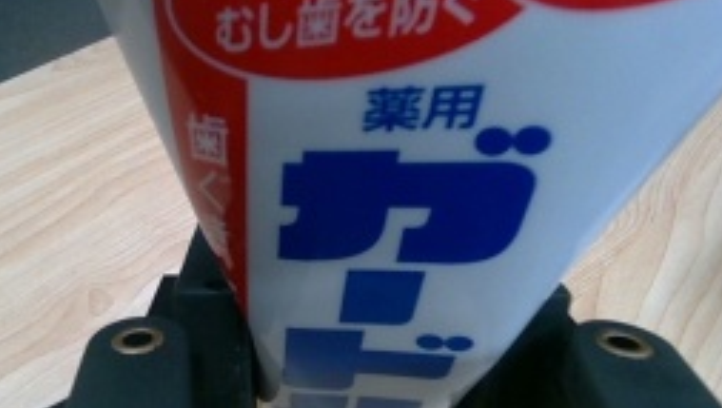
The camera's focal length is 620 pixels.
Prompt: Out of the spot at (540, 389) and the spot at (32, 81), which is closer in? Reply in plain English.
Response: Of the spot at (540, 389) and the spot at (32, 81), the camera is closer to the spot at (540, 389).

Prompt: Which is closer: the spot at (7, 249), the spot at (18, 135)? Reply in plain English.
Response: Depth-wise, of the spot at (7, 249) and the spot at (18, 135), the nearer is the spot at (7, 249).

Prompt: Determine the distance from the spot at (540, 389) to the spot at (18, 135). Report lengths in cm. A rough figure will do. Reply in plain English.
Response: A string stretched from the spot at (540, 389) to the spot at (18, 135) would measure 35cm.

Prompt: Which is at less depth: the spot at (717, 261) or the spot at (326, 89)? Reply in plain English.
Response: Between the spot at (717, 261) and the spot at (326, 89), the one that comes first in depth is the spot at (326, 89).

